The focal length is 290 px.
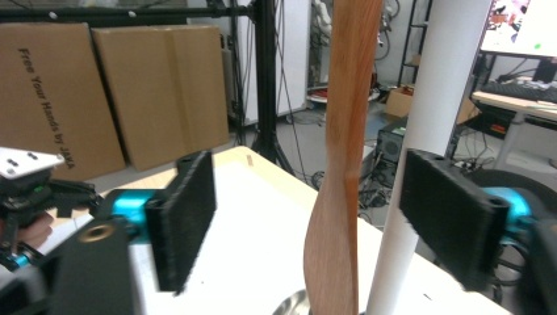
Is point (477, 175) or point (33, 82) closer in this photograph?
point (477, 175)

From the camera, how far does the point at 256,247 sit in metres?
0.51

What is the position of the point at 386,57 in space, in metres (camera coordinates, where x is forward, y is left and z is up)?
(3.299, -1.252, 1.158)

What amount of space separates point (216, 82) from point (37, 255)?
6.188ft

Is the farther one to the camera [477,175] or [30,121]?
[30,121]

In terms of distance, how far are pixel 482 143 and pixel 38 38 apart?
3.07 metres

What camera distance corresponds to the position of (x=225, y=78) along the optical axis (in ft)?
7.39

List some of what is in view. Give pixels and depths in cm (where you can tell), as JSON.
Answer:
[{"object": "pole", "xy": [421, 131], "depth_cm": 13.1}, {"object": "spatula", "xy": [342, 163]}]

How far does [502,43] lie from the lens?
140.8cm

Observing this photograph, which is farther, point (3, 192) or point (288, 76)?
point (288, 76)

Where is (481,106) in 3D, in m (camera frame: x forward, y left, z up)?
(2.491, -1.781, 0.439)

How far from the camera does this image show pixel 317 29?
2761 millimetres

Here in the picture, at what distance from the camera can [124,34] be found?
5.287 feet

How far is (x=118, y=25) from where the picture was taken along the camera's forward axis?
1758mm

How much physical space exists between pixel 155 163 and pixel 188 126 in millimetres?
346

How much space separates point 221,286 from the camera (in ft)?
1.45

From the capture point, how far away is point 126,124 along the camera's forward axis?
1791mm

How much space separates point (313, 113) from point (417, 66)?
1.16 m
